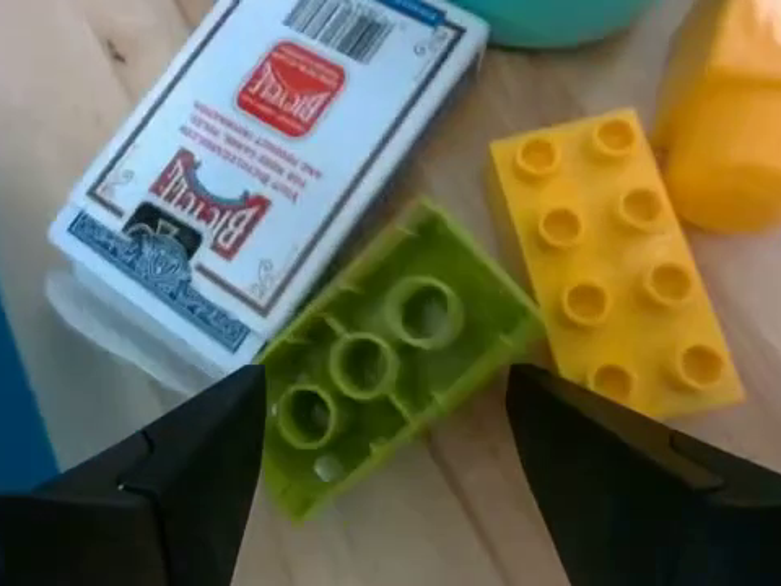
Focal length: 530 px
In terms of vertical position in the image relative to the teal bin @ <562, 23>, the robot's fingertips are further down.
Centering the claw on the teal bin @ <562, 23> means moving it 2 in right and 3 in up.
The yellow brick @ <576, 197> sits 2 in from the gripper's fingertips.
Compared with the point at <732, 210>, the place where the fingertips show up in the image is lower.
